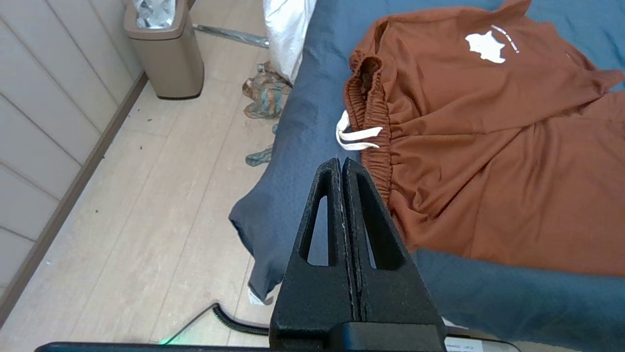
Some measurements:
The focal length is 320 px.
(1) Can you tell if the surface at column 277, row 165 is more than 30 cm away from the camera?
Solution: Yes.
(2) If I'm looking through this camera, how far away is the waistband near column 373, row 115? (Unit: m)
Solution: 0.433 m.
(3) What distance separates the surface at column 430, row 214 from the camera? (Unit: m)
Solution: 0.382 m.
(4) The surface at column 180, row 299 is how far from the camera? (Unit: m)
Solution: 0.895 m.
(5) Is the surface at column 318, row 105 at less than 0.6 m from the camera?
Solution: Yes.
